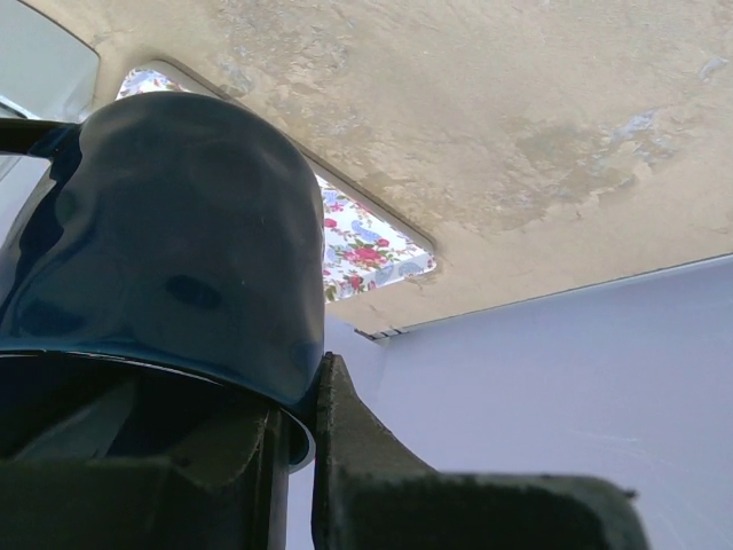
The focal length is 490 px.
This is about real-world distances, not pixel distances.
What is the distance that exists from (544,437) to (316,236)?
44.3cm

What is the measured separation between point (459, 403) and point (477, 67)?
0.42m

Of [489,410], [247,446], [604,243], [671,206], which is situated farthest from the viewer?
[489,410]

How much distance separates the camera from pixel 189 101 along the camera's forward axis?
123mm

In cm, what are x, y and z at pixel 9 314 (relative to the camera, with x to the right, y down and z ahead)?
(-6.6, 0.7, 8.6)

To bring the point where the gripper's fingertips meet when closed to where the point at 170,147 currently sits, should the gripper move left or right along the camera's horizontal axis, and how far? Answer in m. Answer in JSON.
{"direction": "left", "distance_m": 0.028}

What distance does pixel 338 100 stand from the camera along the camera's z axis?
0.33 m

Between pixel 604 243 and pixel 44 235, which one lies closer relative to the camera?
pixel 44 235

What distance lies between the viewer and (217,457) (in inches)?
2.78

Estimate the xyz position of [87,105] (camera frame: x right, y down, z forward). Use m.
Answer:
(-0.224, -0.136, 0.379)

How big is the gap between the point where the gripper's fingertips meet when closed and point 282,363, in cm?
4.7

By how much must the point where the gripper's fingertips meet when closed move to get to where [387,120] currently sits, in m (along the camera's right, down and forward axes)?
(0.032, -0.130, 0.190)

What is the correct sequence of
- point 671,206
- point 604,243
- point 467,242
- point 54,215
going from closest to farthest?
point 54,215, point 671,206, point 604,243, point 467,242

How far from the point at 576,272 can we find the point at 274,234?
39.3 cm

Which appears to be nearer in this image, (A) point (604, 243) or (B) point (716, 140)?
(B) point (716, 140)

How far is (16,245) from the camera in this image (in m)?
0.10

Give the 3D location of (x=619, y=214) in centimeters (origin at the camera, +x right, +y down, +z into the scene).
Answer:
(18.3, -4.4, 37.0)

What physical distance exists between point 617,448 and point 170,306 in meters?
0.45

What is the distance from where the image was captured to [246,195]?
11.4cm

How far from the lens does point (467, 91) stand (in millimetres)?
302

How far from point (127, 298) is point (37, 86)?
31.0cm

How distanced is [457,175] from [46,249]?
1.029 ft

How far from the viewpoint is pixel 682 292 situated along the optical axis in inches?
17.77

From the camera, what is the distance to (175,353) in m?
0.09

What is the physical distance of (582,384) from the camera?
489 millimetres

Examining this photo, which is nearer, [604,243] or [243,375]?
[243,375]

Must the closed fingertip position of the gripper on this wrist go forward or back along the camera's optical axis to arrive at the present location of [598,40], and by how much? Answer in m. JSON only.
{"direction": "forward", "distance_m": 0.111}
